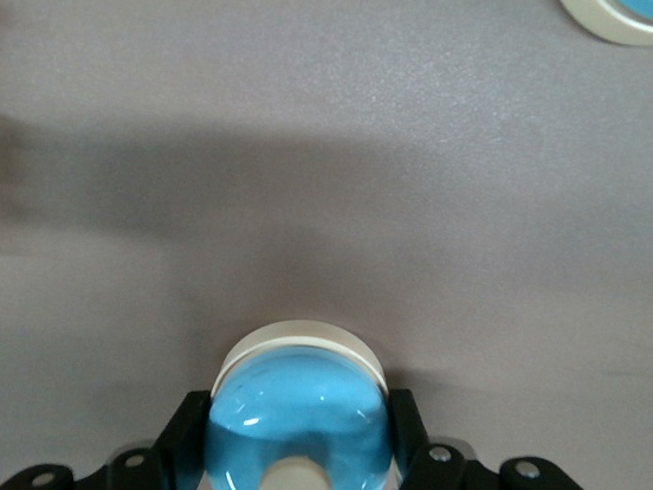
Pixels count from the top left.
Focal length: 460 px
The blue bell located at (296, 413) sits 4.9 inches from the camera.
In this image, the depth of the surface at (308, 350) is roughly 5.5 inches.
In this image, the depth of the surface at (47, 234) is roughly 5.7 inches.
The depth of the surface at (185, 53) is 5.3 inches.
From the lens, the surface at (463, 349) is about 6.1 inches away.
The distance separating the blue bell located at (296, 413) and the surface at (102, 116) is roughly 4.1 inches.
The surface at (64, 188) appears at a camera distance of 5.6 inches.
